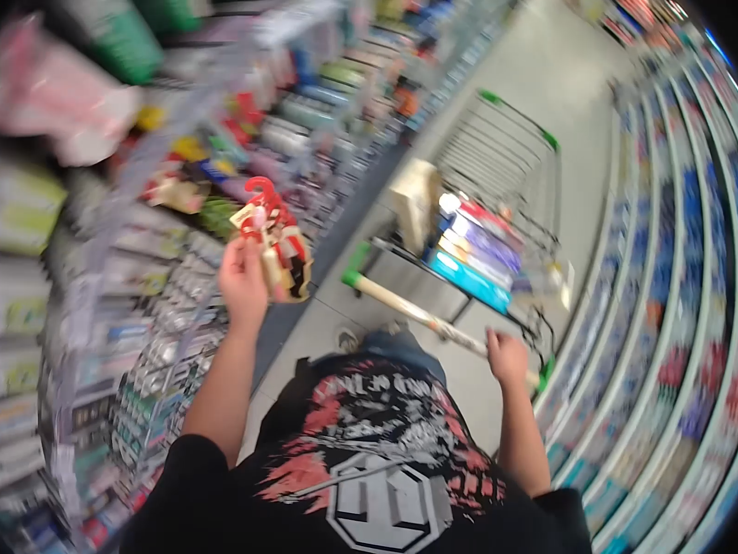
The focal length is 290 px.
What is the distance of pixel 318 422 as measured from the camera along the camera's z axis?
313mm

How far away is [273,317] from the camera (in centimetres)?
105.3

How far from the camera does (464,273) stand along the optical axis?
0.61 m

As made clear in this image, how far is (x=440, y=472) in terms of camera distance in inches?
8.75

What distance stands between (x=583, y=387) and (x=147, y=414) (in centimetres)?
174.1

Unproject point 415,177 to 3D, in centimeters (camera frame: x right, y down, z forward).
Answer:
(10.1, -21.3, 57.9)

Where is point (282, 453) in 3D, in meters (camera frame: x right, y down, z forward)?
(-0.080, 0.166, 0.220)

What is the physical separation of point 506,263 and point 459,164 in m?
0.58

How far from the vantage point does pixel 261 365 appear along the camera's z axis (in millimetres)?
1215

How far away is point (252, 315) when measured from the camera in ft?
1.23

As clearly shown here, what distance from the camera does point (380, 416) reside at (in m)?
0.31

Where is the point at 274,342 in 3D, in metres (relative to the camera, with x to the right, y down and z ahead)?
(-0.414, 0.289, 1.185)

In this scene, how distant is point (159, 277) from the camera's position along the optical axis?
0.41 meters

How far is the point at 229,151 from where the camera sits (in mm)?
365
